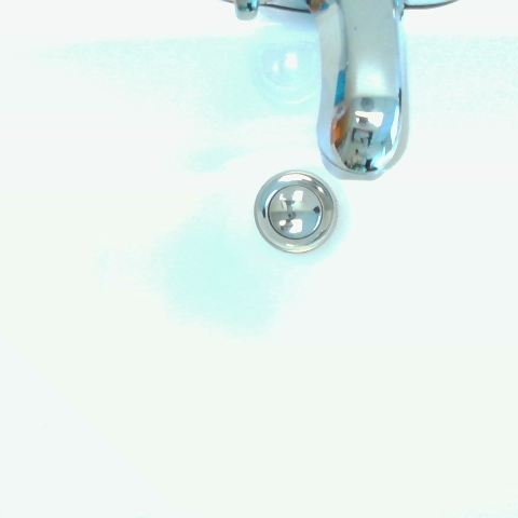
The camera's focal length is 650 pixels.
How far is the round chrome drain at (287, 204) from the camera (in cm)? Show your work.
Real span ~ 6.3 cm
Opposite edges: (266, 183), (324, 241)
Span in pixels = sqrt((324 - 266)**2 + (241 - 183)**2) = 82 px
Depth = focal length * real span / span in pixels = 650 * 6.3 / 82 = 49.9 cm
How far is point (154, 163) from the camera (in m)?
0.515
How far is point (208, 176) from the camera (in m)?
0.512
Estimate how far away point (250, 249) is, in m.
0.504
